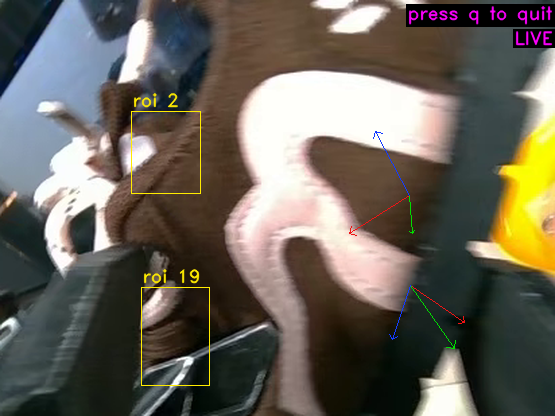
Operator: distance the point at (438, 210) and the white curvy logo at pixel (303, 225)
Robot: 2.4 cm
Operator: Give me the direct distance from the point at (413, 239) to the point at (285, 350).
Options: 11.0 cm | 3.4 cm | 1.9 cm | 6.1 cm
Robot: 3.4 cm
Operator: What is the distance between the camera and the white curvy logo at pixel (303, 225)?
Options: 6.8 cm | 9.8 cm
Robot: 9.8 cm
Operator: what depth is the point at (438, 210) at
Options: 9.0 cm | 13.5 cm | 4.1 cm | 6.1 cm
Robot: 9.0 cm
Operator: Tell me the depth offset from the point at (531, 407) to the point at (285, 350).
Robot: 2.8 cm
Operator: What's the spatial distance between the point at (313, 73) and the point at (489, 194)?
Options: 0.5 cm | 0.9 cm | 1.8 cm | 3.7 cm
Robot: 3.7 cm
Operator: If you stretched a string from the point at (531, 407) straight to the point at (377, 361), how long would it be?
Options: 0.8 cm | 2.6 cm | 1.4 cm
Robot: 2.6 cm
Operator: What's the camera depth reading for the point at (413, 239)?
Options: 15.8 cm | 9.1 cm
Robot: 9.1 cm
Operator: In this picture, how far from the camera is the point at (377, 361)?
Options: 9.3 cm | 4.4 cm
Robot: 9.3 cm
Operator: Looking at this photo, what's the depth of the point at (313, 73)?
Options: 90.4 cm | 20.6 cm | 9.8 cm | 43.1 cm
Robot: 9.8 cm
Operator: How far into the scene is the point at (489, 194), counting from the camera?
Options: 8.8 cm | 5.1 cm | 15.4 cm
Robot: 8.8 cm
